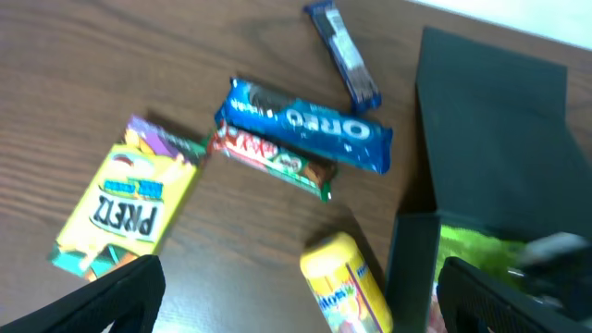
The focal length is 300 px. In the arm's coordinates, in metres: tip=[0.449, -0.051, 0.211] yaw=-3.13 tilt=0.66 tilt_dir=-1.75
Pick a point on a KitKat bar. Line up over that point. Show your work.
KitKat bar: pixel (309, 174)
Going straight down, the gripper lands at: (266, 240)
Error right in the image ≈ 0.041 m
Error up in the image ≈ 0.067 m
Image right, in the arm's axes = (cos(yaw), sin(yaw)) = (cos(-3.13), sin(-3.13)) = (-1.000, -0.012)
Image up, in the arm's axes = (-sin(yaw), cos(yaw)) = (0.012, -1.000)
Move = error right × image right + error up × image up = 0.041 × (-1.000, -0.012) + 0.067 × (0.012, -1.000) = (-0.040, -0.067) m
New position = tip + move = (0.449, -0.051) + (-0.040, -0.067) = (0.409, -0.118) m
Length of the move = √((-0.040)² + (-0.067)²) = 0.078 m
Already lined up (within 0.02 m)? 0.078 ≥ 0.02, so no
